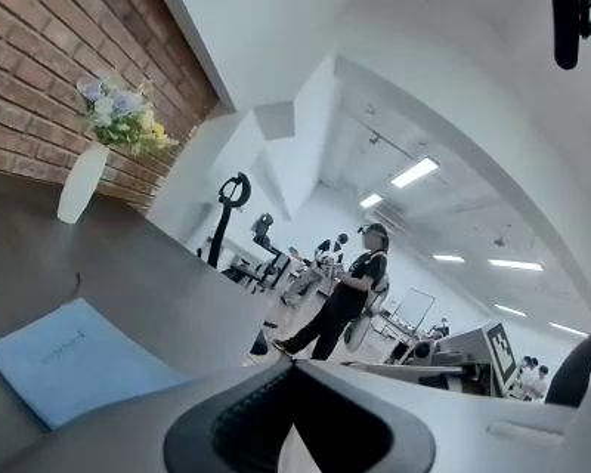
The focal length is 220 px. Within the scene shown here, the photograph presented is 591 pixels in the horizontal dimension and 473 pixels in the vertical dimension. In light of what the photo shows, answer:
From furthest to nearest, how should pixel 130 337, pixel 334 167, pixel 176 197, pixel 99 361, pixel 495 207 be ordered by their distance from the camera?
pixel 334 167 > pixel 495 207 > pixel 176 197 > pixel 130 337 > pixel 99 361

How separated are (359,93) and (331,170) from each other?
2351mm

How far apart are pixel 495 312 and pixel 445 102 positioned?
16.637 feet

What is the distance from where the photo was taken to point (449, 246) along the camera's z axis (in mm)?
4337

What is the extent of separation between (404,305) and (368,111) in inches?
147.84

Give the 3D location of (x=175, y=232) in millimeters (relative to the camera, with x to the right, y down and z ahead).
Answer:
(-614, -26, 1063)

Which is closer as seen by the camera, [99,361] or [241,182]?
[99,361]

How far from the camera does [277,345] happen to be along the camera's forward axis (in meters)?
2.146

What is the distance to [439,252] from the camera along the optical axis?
4.600 m

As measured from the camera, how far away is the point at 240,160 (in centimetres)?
127.3

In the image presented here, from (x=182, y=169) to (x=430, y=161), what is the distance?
272.6 cm

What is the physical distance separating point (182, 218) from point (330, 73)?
1.234 metres

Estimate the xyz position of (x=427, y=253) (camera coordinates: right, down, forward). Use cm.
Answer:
(299.4, 34.5, 466.5)

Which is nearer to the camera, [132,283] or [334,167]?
[132,283]

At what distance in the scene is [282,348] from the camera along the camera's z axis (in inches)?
84.94

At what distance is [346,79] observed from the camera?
4.316 feet

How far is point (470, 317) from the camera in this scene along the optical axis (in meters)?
4.107

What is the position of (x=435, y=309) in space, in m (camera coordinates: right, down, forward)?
(2.994, 1.514, 4.197)

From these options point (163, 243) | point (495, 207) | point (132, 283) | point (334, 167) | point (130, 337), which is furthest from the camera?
point (334, 167)

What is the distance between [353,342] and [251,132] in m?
2.592

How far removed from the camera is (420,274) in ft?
14.438

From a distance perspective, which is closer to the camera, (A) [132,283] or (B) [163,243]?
(A) [132,283]

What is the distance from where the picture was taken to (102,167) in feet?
1.395
